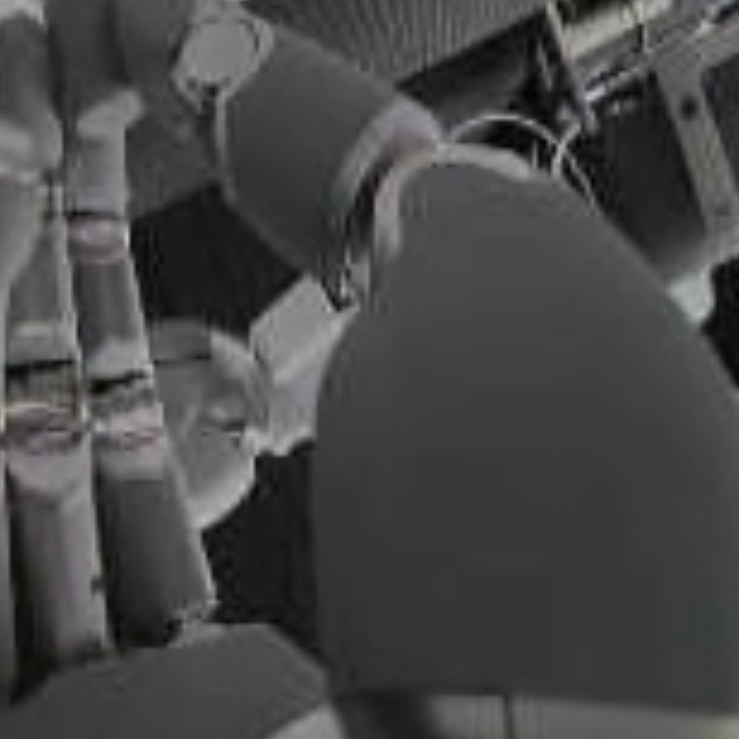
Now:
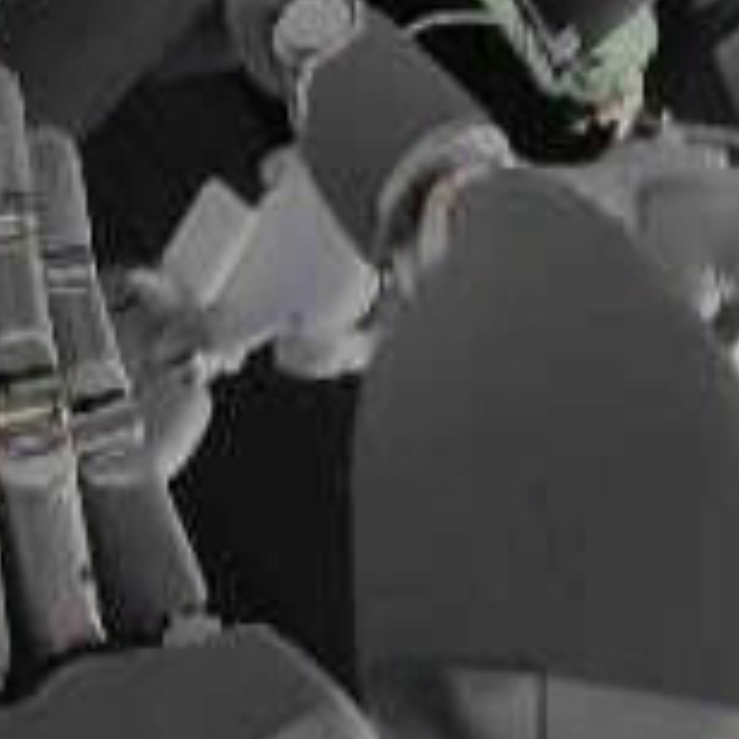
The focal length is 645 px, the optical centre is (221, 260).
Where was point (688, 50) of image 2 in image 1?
out of view
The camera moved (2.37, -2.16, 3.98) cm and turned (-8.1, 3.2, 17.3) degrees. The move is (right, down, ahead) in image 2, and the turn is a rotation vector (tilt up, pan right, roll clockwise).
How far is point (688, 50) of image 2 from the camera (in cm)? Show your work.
In image 1: out of view, so can't triangulate
Depth by eye ≈ 288.2 cm
